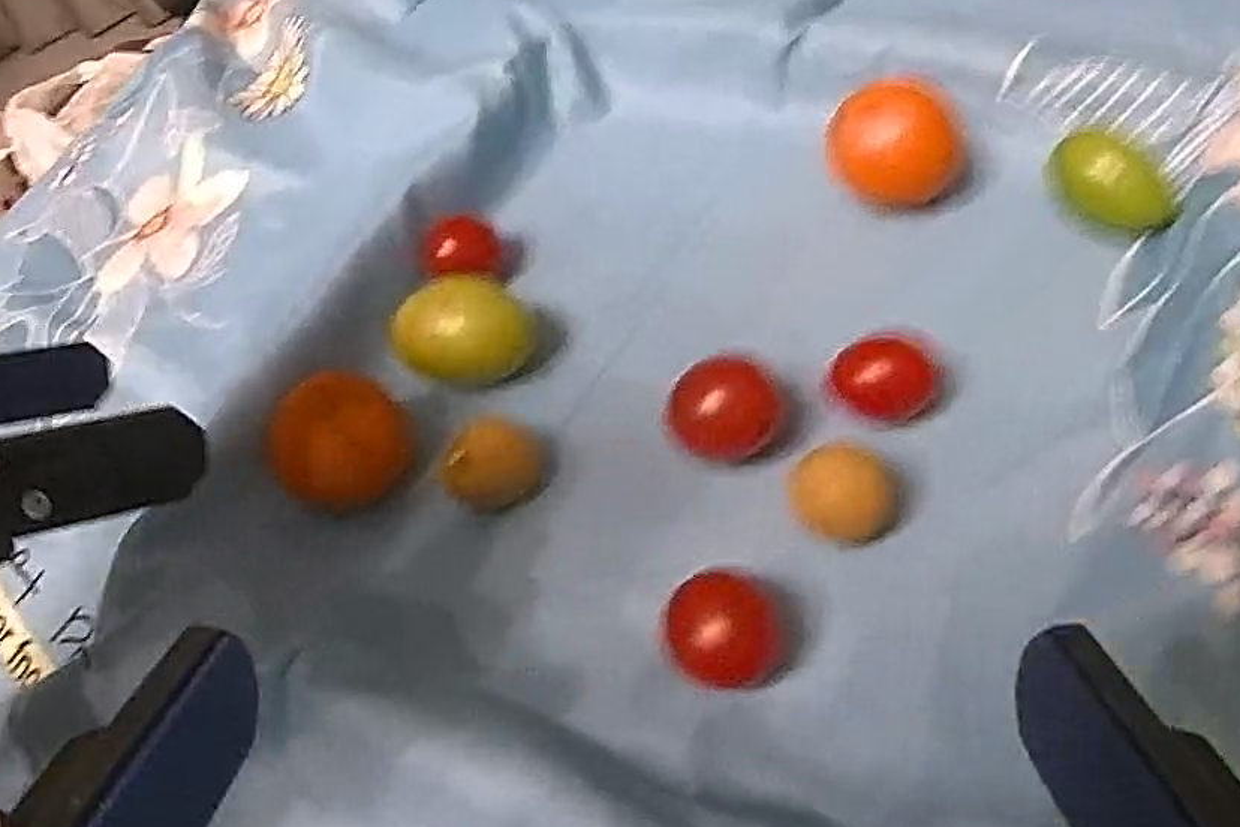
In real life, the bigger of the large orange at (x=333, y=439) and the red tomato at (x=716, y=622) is the large orange.
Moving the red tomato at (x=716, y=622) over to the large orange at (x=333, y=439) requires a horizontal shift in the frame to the left.
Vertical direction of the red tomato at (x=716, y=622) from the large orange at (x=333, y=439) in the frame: down
